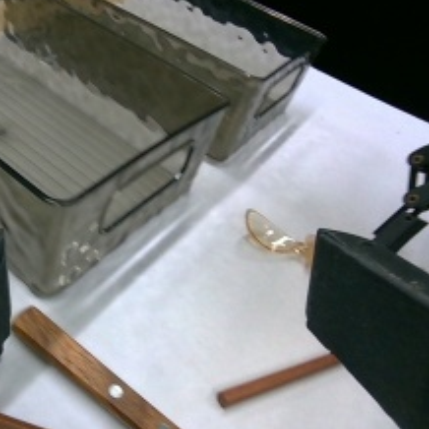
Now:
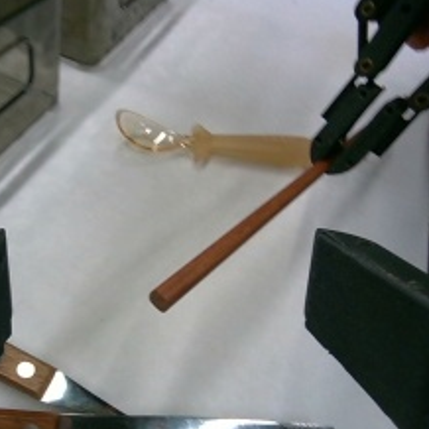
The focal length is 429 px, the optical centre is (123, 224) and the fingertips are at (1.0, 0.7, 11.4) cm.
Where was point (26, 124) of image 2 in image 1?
[165, 205]
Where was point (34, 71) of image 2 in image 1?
[187, 166]
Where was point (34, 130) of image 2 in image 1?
[168, 211]
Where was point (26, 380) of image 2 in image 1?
out of view
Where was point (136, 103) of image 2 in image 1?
[256, 203]
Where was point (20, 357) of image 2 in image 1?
[160, 417]
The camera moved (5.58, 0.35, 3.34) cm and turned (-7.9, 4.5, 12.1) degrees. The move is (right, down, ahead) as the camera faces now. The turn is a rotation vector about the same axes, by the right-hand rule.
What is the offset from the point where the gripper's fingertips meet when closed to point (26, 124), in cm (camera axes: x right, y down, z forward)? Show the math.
Same point in image 1: (165, 205)
Lens distortion: small
Corrected for the turn = (165, 205) rotated by (7.9, -4.5, -12.1) degrees = (121, 141)
Disparity in x = 121 - 26 = 95 px
Pixels from centre = 121 - 123 = -2 px
Depth = (focal length * move right - pixels from centre * move ahead) / disparity = (429 * 5.58 - (-2) * 3.34) / 95 = (2393.82 - (-6.68)) / 95 = 2400.5 / 95 = 25.3 cm
Right of the camera = (x - centre x) * depth / focal length = (26 - 123) * 25.3 / 429 = -5.7 cm
Down from the camera = (y - centre y) * depth / focal length = (124 - 224) * 25.3 / 429 = -5.9 cm
Offset = (right, down, depth) - fingertips = (-5.7, -5.9, 25.3) - (1.0, 0.7, 11.4) = (-6.7, -6.6, 13.9) cm
Is that point where the fingertips would close? no
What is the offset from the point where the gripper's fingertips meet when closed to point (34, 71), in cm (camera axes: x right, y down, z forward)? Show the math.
Same point in image 1: (187, 166)
Lens distortion: small
Corrected for the turn = (187, 166) rotated by (7.9, -4.5, -12.1) degrees = (134, 96)
Disparity in x = 134 - 34 = 100 px
Pixels from centre = 134 - 123 = 11 px
Depth = (focal length * move right - pixels from centre * move ahead) / disparity = (429 * 5.58 - 11 * 3.34) / 100 = (2393.82 - 36.74) / 100 = 2357.08 / 100 = 23.6 cm
Right of the camera = (x - centre x) * depth / focal length = (34 - 123) * 23.6 / 429 = -4.9 cm
Down from the camera = (y - centre y) * depth / focal length = (71 - 224) * 23.6 / 429 = -8.4 cm
Offset = (right, down, depth) - fingertips = (-4.9, -8.4, 23.6) - (1.0, 0.7, 11.4) = (-5.9, -9.1, 12.2) cm
Is that point where the fingertips would close? no
